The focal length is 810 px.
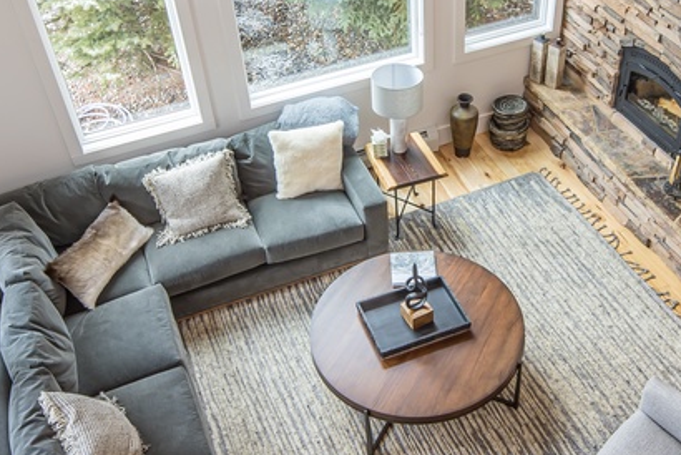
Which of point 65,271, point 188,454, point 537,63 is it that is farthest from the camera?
point 537,63

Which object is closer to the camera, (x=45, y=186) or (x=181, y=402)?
(x=181, y=402)

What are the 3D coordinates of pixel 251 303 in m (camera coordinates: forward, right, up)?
(5.09, -0.52, -0.46)

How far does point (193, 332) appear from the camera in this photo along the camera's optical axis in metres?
4.96

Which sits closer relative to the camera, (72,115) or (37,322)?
(37,322)

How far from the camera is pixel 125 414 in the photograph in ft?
13.2

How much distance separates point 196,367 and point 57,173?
1.50 meters

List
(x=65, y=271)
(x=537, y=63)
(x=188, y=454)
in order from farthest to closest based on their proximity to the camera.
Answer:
1. (x=537, y=63)
2. (x=65, y=271)
3. (x=188, y=454)

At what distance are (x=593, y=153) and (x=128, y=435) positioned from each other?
136 inches

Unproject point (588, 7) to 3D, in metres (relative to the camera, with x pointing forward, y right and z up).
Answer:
(5.48, 1.74, 1.53)

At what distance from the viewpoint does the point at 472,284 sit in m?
4.39

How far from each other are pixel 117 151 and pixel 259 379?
171 cm

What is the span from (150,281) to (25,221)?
2.40ft

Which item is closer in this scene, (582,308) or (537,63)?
(582,308)

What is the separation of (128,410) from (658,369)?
281cm

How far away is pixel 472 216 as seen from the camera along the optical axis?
17.9ft

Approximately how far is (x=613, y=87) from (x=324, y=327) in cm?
276

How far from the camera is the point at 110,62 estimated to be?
5038 mm

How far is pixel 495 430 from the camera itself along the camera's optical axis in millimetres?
4210

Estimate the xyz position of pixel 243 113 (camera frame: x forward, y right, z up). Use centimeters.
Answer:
(537, -60, 74)

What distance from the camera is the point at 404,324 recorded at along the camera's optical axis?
13.7 feet

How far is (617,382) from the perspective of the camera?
4.35 metres

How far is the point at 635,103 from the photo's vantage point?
5358 mm
